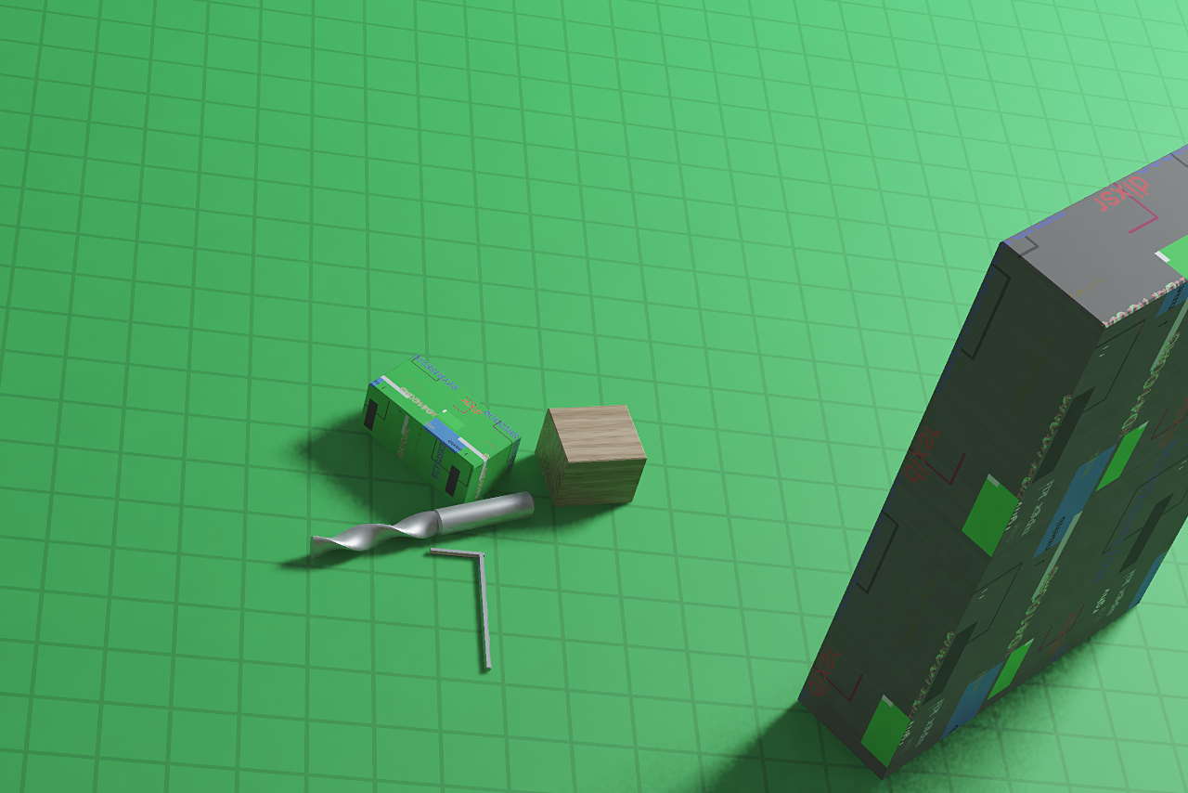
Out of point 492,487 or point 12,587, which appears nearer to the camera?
point 12,587

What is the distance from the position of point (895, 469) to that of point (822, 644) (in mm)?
174

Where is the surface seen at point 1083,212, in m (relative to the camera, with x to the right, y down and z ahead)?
(0.190, -0.072, 1.043)

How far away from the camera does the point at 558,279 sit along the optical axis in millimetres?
1377

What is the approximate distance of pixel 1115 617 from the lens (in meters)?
1.29

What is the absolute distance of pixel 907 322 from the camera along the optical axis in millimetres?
1415

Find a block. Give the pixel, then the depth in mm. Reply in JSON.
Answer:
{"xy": [589, 455], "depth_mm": 1247}

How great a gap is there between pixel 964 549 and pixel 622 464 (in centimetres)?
21.2

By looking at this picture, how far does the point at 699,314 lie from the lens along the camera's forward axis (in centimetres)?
138.3

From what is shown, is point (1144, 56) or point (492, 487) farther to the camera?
point (1144, 56)

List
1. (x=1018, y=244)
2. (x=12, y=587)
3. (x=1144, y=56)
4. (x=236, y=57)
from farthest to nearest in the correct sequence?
1. (x=1144, y=56)
2. (x=236, y=57)
3. (x=12, y=587)
4. (x=1018, y=244)

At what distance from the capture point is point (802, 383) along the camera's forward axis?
136.3 cm

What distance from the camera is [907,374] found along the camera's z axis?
4.547ft

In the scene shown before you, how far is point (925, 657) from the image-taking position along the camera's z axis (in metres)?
1.14

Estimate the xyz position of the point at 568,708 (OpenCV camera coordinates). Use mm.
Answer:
(-11, 137, 1178)

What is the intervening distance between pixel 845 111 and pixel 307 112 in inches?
12.44

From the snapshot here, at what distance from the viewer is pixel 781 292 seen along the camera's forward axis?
140.9cm

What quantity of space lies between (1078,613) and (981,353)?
0.765 ft
